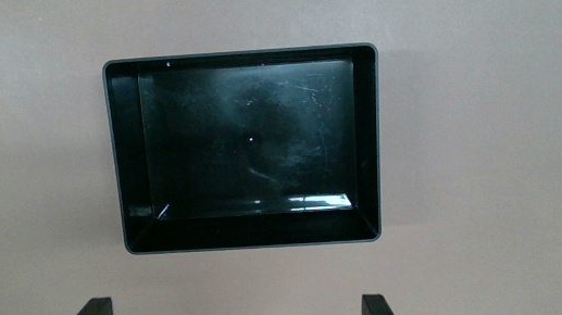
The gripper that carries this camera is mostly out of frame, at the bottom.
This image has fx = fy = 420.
Operator: how far do the fingers have to go forward to get to the black box at pixel (x=240, y=237)
Robot: Approximately 362 mm.
